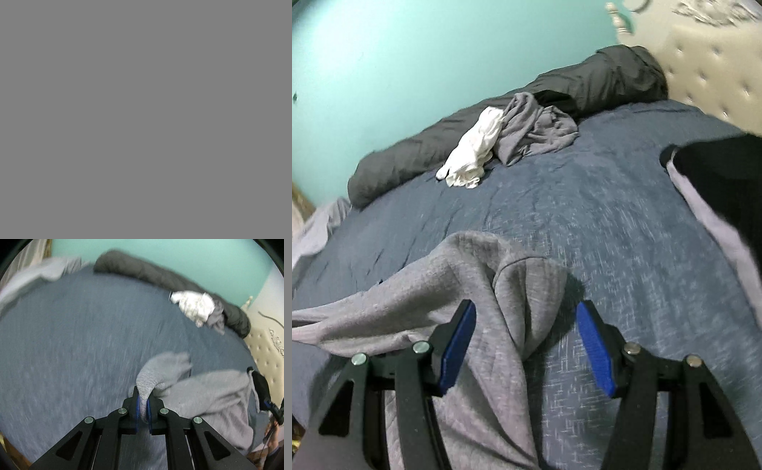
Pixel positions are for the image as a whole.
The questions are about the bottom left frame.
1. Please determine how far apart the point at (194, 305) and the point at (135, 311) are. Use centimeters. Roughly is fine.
I'd say 45 cm.
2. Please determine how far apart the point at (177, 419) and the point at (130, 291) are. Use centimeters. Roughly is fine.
I'd say 67 cm.
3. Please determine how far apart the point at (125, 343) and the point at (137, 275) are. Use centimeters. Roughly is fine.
I'd say 66 cm.
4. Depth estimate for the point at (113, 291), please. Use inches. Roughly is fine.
About 19 in.
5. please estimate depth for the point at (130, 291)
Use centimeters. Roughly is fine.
Roughly 55 cm from the viewpoint.
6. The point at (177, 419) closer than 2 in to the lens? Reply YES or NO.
NO
